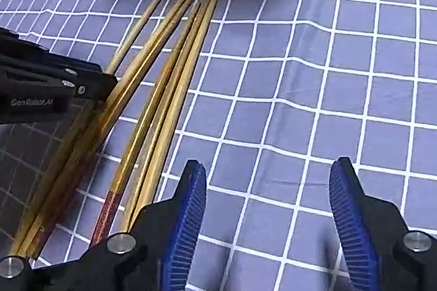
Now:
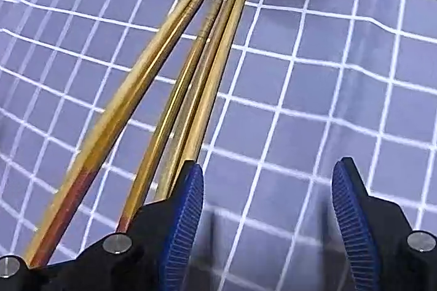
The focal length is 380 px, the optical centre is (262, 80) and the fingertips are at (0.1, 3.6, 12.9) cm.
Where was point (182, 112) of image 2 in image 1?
[160, 106]
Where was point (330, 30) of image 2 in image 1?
[277, 34]
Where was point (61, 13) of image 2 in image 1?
[65, 40]
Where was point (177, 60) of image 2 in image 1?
[158, 68]
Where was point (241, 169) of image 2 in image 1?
[206, 146]
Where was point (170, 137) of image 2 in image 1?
[150, 126]
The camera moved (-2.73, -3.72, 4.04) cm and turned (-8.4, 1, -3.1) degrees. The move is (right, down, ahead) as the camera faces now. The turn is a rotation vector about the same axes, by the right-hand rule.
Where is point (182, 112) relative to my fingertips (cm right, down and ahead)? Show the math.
In image 1: (160, 106)
Lens distortion: small
Corrected for the turn = (160, 106) rotated by (8.4, -1, 3.1) degrees = (153, 44)
Shift in y = 44 - 112 = -68 px
Pixels from centre = 44 - 80 = -36 px
Depth = (focal length * move down - pixels from centre * move ahead) / shift = (380 * (-3.72) - (-36) * 4.04) / (-68) = (-1413.6 - (-145.44)) / (-68) = -1268.16 / (-68) = 18.6 cm
Right of the camera = (x - centre x) * depth / focal length = (182 - 262) * 18.6 / 380 = -3.9 cm
Down from the camera = (y - centre y) * depth / focal length = (112 - 80) * 18.6 / 380 = 1.6 cm
Offset = (right, down, depth) - fingertips = (-3.9, 1.6, 18.6) - (0.1, 3.6, 12.9) = (-4.0, -2.0, 5.7) cm
Between the fingers? no
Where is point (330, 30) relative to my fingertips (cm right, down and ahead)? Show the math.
In image 1: (277, 34)
Lens distortion: small
Corrected for the turn = (277, 34) rotated by (8.4, -1, 3.1) degrees = (275, -23)
Shift in x = 275 - 330 = -55 px
Pixels from centre = 275 - 262 = 13 px
Depth = (focal length * move right - pixels from centre * move ahead) / shift = (380 * (-2.73) - 13 * 4.04) / (-55) = (-1037.4 - 52.52) / (-55) = -1089.92 / (-55) = 19.8 cm
Right of the camera = (x - centre x) * depth / focal length = (330 - 262) * 19.8 / 380 = 3.5 cm
Down from the camera = (y - centre y) * depth / focal length = (30 - 80) * 19.8 / 380 = -2.6 cm
Offset = (right, down, depth) - fingertips = (3.5, -2.6, 19.8) - (0.1, 3.6, 12.9) = (3.4, -6.2, 6.9) cm
Between the fingers? no
